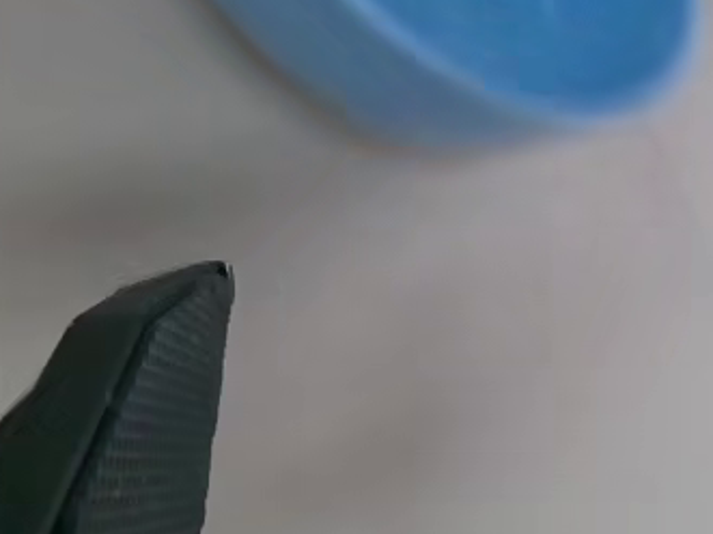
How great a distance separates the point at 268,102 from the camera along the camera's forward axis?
19.0 centimetres

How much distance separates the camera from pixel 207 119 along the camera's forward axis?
18.0cm

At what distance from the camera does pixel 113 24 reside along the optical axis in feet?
0.566

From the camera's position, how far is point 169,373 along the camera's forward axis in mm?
82

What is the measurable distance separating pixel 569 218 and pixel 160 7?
0.126 metres

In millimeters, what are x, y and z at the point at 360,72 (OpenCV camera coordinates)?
(1, -33, 144)

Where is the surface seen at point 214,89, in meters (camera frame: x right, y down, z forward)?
(-0.030, -0.038, 0.183)

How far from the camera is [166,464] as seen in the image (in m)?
0.080

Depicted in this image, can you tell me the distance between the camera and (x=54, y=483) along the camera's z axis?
6.4 centimetres

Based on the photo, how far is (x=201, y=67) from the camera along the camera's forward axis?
18.2 cm

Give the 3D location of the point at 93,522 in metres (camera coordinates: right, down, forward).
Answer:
(-0.019, 0.018, 0.065)

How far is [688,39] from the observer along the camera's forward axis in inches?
7.69

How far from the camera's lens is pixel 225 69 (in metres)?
0.185
